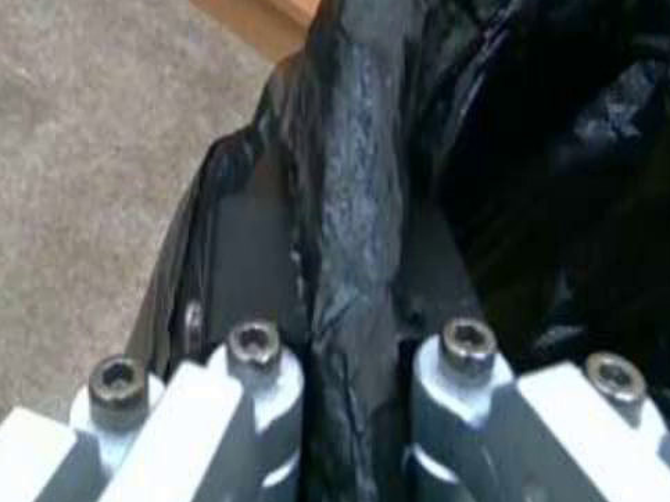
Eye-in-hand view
How far back from the lens is the point at (279, 20)?
1: 14.1 inches
2: 26.5 inches
2
Looking from the camera, how much further away is the point at (93, 79) than the point at (90, 318)?
1: 4.5 inches
2: 2.3 inches
3: 1.1 inches
1
So how far away from us is the point at (63, 22) in this picture?
1: 13.7 inches
2: 23.8 inches
2
Along the viewing direction, how far away is the point at (126, 146)?
1: 2.4 inches
2: 10.5 inches
3: 5.0 inches
4: 22.2 inches
4
Tell me how far into the scene the point at (118, 76) sits, measured from the camera.
1: 23.6 inches
2: 11.3 inches
3: 5.4 inches
1
Is the point at (103, 169) more than 50 inches from where the picture was taken?
1: Yes
2: No
2
Straight-line distance, the point at (93, 79) to the point at (103, 169)?
1: 12.2 inches
2: 3.3 inches
3: 1.7 inches
4: 6.3 inches
2
